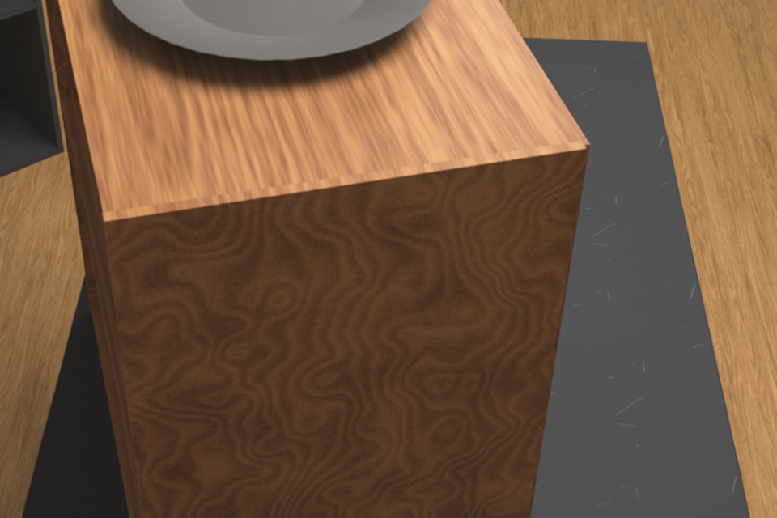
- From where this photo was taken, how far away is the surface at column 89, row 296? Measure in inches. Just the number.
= 56.1
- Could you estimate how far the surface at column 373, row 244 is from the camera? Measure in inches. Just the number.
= 30.4
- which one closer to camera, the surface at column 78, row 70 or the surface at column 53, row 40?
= surface at column 78, row 70
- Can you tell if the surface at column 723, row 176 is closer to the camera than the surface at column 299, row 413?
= no
